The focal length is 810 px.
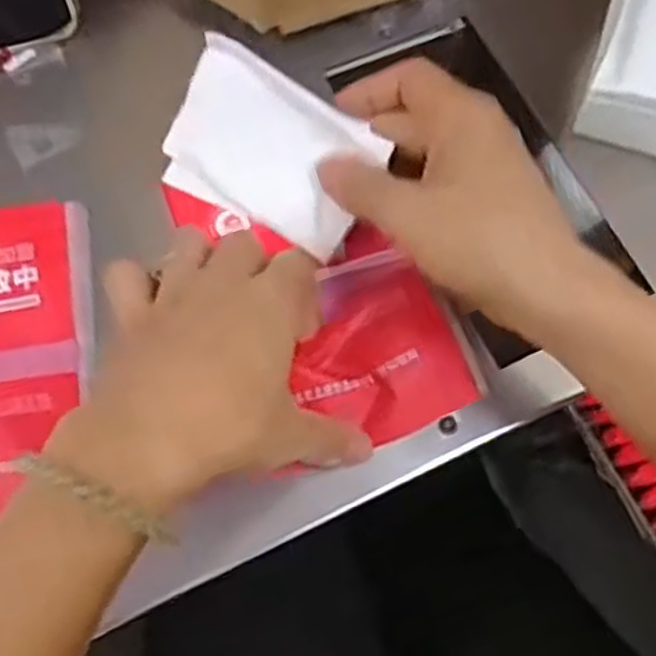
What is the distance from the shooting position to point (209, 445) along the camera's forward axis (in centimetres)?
26.0

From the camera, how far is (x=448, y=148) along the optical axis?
1.073 feet

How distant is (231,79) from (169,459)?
20.3 centimetres

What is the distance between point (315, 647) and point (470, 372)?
0.883 ft

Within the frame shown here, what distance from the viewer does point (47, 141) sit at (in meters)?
0.421

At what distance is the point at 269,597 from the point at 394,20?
0.375m

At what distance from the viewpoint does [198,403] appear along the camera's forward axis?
260 millimetres

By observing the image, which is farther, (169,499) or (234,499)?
(234,499)

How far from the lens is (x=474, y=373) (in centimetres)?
38.1

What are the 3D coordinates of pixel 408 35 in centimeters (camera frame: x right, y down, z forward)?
(4.4, -16.0, 45.2)

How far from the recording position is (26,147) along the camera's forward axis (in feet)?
1.363

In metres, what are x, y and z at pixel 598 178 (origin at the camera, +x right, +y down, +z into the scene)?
(0.145, -0.079, 0.439)

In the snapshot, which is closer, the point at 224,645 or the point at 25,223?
the point at 25,223

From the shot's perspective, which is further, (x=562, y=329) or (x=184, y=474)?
(x=562, y=329)

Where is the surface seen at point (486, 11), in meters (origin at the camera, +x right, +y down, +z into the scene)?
(0.089, -0.176, 0.460)

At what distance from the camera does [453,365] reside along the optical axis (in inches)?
14.78

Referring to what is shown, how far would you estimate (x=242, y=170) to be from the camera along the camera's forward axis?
0.390 metres

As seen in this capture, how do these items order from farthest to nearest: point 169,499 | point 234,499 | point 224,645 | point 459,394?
1. point 224,645
2. point 234,499
3. point 459,394
4. point 169,499

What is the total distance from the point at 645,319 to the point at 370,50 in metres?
0.234

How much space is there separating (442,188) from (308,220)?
8.3 cm

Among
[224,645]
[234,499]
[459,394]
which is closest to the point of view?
[459,394]

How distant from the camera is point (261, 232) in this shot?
0.389 m

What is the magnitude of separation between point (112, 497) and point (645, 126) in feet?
0.999
